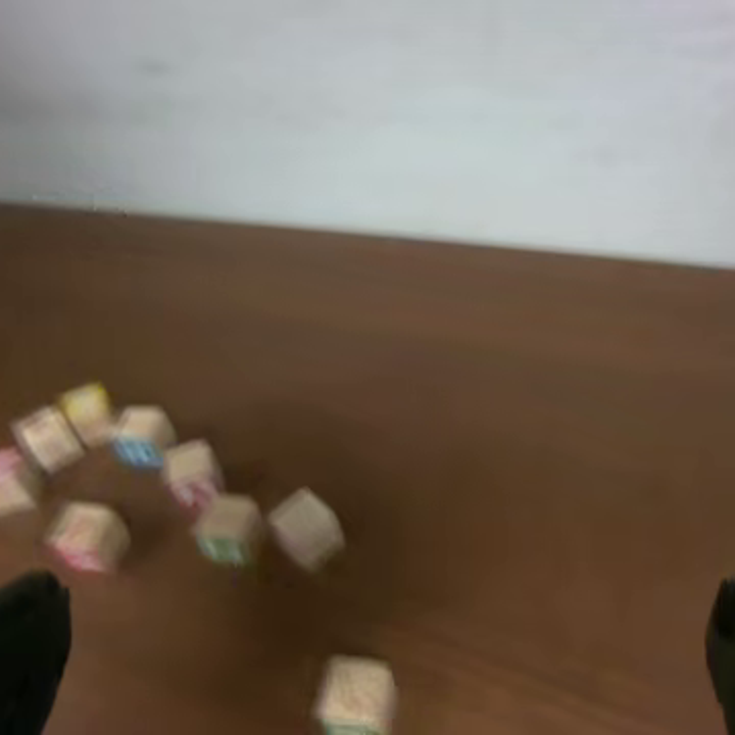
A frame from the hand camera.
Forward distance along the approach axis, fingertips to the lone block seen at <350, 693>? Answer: Roughly 160mm.
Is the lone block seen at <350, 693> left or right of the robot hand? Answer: Looks like left.
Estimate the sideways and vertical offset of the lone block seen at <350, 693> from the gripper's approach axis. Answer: The gripper should go 19mm to the left and 214mm down.
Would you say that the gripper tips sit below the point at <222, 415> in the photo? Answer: Yes.
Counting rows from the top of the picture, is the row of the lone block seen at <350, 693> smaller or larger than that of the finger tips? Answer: The row number is larger for the lone block seen at <350, 693>.
